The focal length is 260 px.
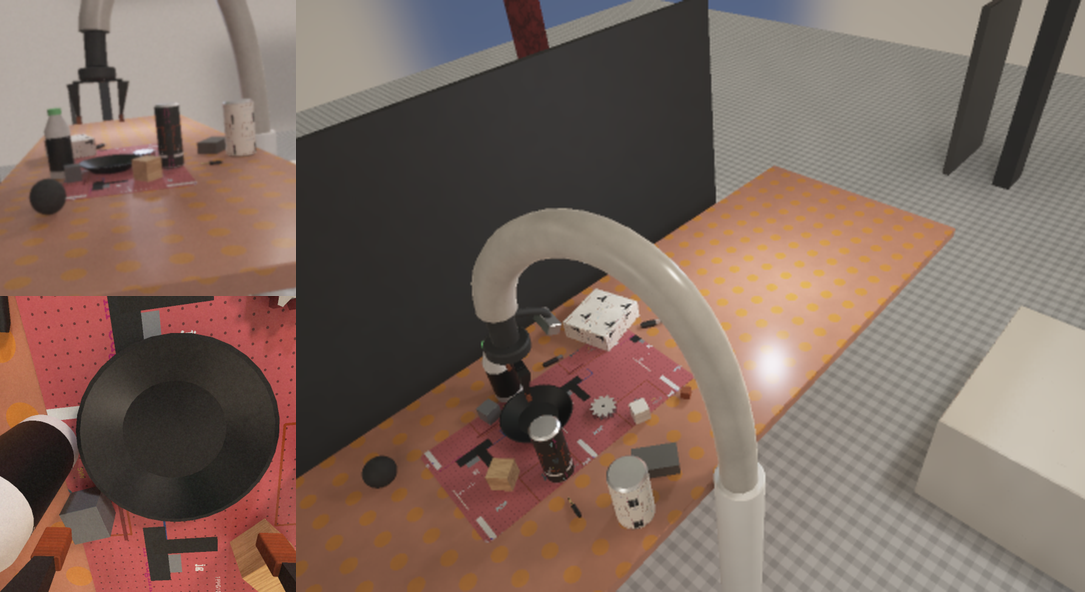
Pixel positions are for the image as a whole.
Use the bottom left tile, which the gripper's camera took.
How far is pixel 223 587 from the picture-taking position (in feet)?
0.90

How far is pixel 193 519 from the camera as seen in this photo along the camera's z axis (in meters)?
0.21

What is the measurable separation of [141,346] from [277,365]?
0.10m

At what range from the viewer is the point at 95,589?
0.928ft

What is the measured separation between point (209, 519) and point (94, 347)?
0.17 meters

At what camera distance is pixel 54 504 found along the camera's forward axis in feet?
0.79

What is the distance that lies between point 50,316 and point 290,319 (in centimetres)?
16.0

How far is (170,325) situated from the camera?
0.583 feet

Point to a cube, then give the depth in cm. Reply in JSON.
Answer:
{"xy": [88, 515], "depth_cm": 20.3}

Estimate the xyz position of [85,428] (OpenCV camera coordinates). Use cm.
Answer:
(-4.5, -1.1, 18.8)

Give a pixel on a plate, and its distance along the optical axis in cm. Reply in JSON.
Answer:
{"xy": [178, 427], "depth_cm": 20.2}

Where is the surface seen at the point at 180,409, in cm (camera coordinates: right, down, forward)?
(2.4, -2.6, 19.6)

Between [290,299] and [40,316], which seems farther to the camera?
[40,316]

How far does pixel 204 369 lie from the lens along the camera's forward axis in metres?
0.18

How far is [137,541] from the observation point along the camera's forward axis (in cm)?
25.3

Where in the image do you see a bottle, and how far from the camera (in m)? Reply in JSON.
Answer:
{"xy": [2, 497], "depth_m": 0.118}

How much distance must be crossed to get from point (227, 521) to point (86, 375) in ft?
0.58

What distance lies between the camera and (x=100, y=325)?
0.18 meters
